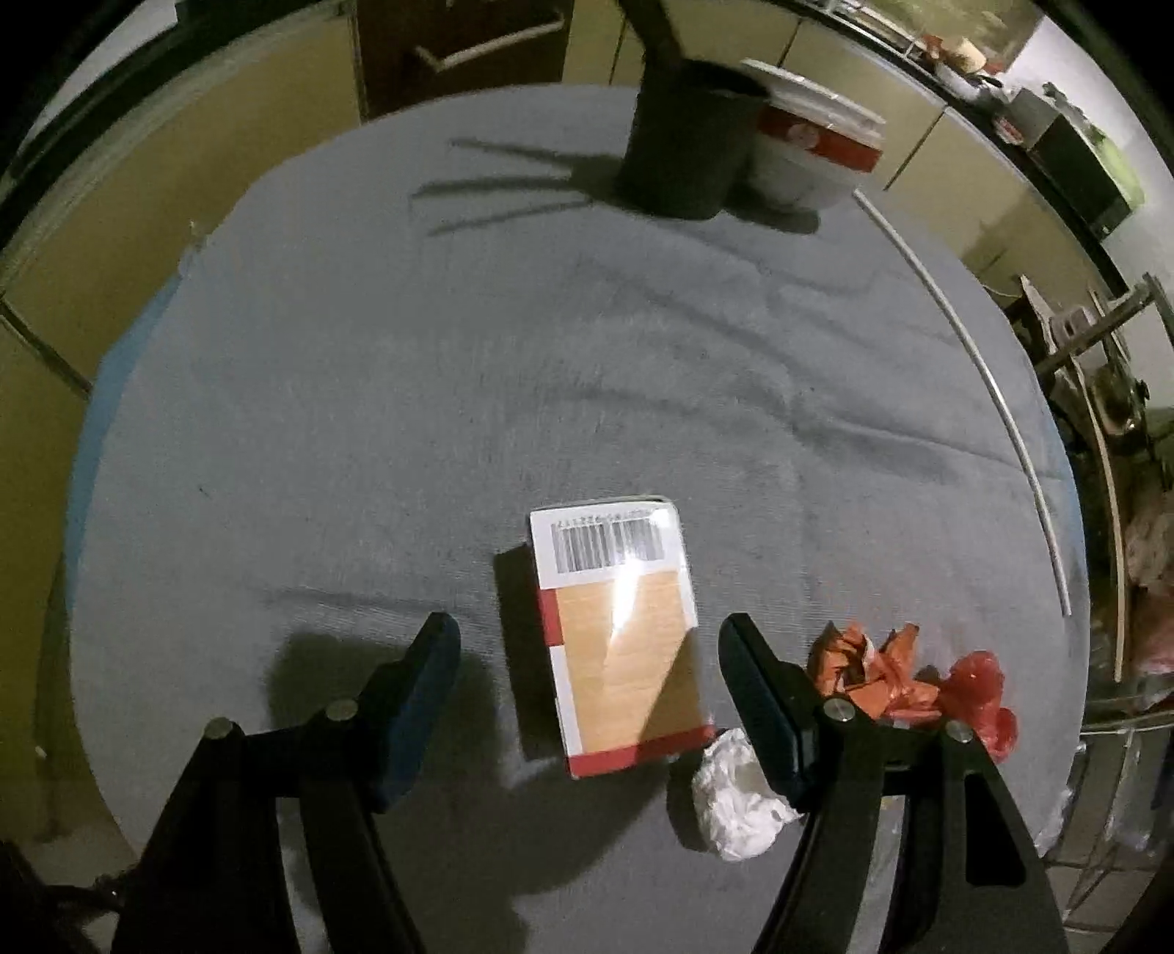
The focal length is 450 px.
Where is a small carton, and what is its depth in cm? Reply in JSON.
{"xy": [621, 635], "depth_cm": 12.5}
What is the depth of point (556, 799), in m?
0.146
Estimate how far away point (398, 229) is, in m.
0.213
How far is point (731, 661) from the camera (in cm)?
10.2
